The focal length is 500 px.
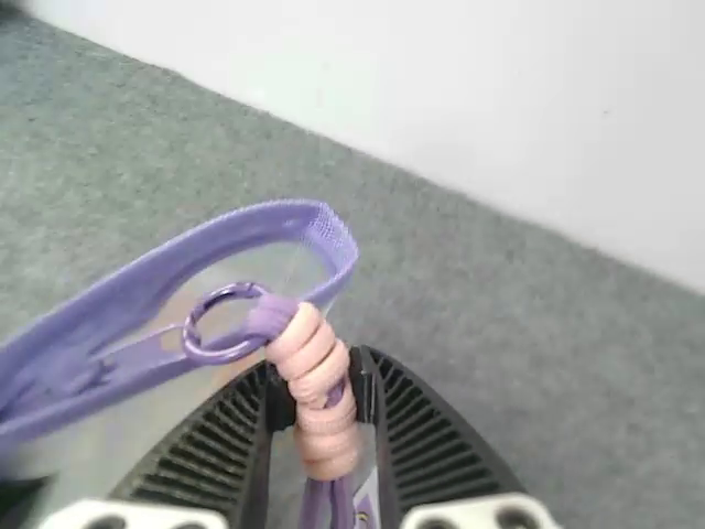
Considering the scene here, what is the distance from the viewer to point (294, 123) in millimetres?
505

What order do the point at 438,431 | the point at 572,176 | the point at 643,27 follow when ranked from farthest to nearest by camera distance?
the point at 572,176 → the point at 643,27 → the point at 438,431

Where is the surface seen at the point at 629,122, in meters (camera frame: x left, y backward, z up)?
(-0.222, -0.414, 0.118)

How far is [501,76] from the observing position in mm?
420

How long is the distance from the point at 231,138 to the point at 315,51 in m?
0.11

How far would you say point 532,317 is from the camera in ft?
1.39

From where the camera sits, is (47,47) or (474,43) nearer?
(474,43)

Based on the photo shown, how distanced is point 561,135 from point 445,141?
0.10m

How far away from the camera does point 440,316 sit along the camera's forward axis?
0.41 m

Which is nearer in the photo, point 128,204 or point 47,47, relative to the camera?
point 128,204

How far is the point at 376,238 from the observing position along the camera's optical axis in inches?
17.38

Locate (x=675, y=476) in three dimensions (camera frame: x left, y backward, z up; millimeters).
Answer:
(-233, -369, -157)

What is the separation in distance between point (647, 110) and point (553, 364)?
21.9cm

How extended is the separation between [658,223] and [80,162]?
0.52 metres

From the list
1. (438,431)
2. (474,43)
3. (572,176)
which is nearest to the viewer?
(438,431)

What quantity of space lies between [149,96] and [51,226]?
0.566ft

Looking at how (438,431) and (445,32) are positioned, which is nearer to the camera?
(438,431)

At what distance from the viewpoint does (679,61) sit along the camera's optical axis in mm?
370

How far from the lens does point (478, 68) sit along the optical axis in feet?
1.38

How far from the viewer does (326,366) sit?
11.5cm

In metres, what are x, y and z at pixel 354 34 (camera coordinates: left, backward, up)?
(0.008, -0.433, 0.200)

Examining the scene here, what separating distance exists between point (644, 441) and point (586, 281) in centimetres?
14.4

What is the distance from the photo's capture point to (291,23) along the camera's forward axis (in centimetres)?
44.3
